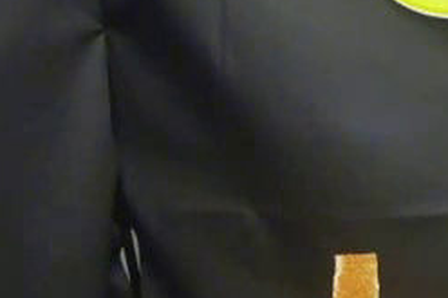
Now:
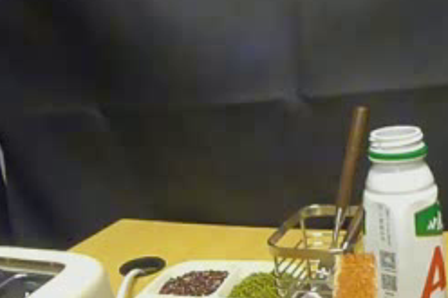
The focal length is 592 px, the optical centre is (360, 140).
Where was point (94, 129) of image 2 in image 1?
[251, 228]
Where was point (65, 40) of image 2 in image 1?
[221, 137]
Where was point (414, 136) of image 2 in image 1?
out of view
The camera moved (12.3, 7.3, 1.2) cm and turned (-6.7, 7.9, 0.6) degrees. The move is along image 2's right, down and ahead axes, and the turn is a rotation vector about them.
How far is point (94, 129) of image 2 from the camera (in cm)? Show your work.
Same point in image 1: (251, 228)
Lens distortion: too large to triangulate
Depth ~ 83.9 cm
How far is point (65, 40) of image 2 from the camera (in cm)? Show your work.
Same point in image 1: (221, 137)
Lens distortion: too large to triangulate
Depth ~ 80.8 cm
